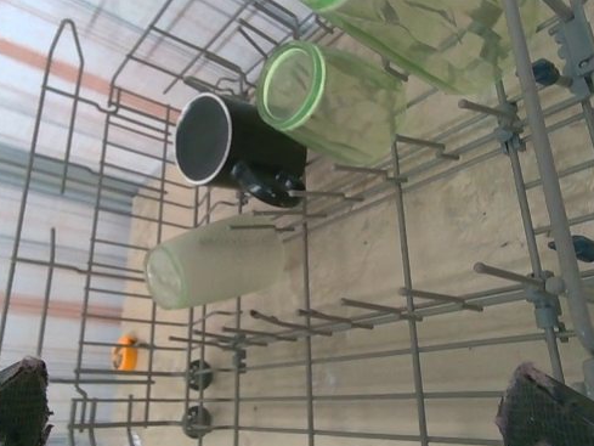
Please report the distance between the lens and the spot at pixel 310,106. 32.4 centimetres.
Depth to the spot at pixel 163,86, please. 68.2 centimetres.
Quick one: depth of the spot at pixel 403,27? 26.1 centimetres.
Out of the spot at pixel 182,353 and the spot at pixel 181,130, which one is the farther away? The spot at pixel 182,353.
what depth is the spot at pixel 373,9 at 24.6 centimetres.
